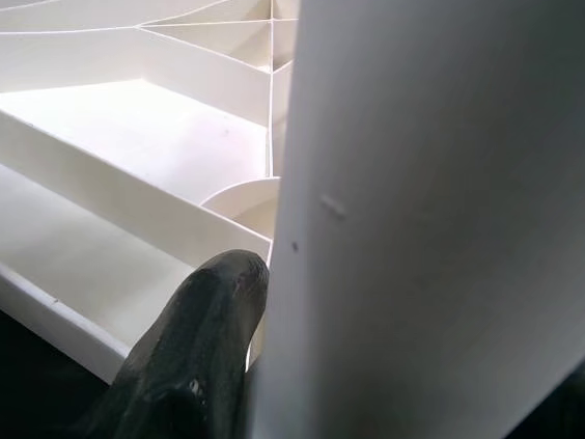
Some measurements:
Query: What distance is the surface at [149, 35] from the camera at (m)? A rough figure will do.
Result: 0.23
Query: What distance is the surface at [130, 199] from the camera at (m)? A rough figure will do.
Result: 0.14
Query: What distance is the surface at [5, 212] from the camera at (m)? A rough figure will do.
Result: 0.18
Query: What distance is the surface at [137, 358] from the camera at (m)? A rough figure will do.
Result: 0.06
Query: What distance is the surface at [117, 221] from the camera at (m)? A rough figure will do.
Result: 0.15
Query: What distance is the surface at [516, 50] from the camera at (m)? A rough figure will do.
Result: 0.04
